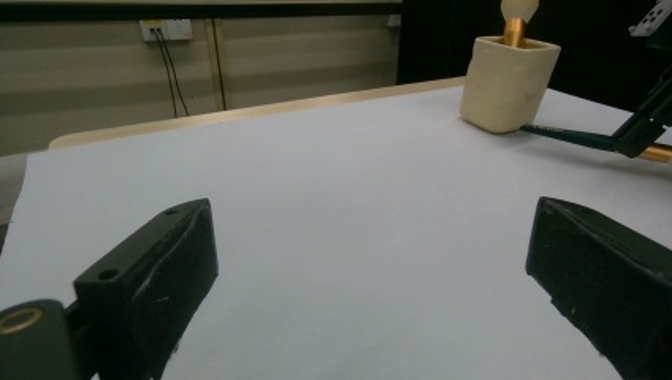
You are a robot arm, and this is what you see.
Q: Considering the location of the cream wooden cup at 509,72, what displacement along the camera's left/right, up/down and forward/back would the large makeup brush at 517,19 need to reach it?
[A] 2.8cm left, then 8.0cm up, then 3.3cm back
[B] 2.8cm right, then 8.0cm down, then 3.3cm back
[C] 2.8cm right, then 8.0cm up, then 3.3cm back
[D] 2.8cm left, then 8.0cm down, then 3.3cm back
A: [D] 2.8cm left, then 8.0cm down, then 3.3cm back
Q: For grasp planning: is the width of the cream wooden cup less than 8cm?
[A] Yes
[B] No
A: [B] No
